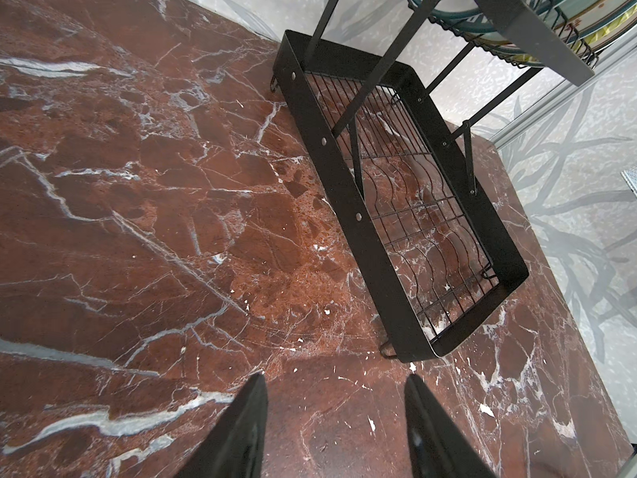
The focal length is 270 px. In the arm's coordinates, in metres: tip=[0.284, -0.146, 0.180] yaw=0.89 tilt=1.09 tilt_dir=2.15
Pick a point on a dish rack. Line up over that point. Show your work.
Dish rack: pixel (440, 263)
Where the gripper would land: (233, 400)
Error right in the image ≈ 0.287 m
Error up in the image ≈ 0.184 m
Image right, in the arm's axes = (cos(yaw), sin(yaw)) = (cos(0.89), sin(0.89)) = (0.629, 0.777)
Image up, in the arm's axes = (-sin(yaw), cos(yaw)) = (-0.777, 0.629)
Move = error right · image right + error up · image up = 0.287 · (0.629, 0.777) + 0.184 · (-0.777, 0.629) = (0.038, 0.339) m
Target = tip + move = (0.284, -0.146) + (0.038, 0.339) = (0.322, 0.193) m
Length of the move = √(0.038² + 0.339²) = 0.341 m
Lined up to begin with (within 0.02 m)? 0.341 ≥ 0.02, so no
